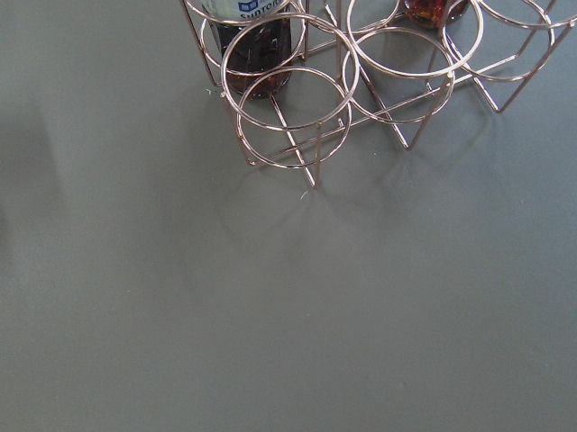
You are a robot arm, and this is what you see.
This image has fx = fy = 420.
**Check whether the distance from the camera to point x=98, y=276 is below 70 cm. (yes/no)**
yes

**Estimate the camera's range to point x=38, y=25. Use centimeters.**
43.3 cm

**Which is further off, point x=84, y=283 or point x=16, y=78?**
point x=16, y=78

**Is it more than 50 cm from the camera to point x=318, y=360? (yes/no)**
no

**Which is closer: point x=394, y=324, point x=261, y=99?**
point x=394, y=324

